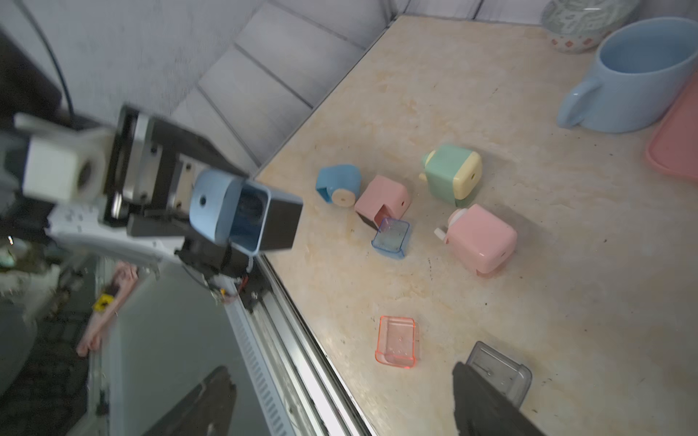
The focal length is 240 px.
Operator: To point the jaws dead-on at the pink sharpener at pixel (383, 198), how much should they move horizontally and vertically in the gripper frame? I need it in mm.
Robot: right: 63, down: 49
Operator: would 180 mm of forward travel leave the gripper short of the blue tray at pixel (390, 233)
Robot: Yes.
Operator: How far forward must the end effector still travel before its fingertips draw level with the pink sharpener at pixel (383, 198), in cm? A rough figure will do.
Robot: 33
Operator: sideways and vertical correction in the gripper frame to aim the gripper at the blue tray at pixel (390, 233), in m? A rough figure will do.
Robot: right: 0.08, down: 0.11
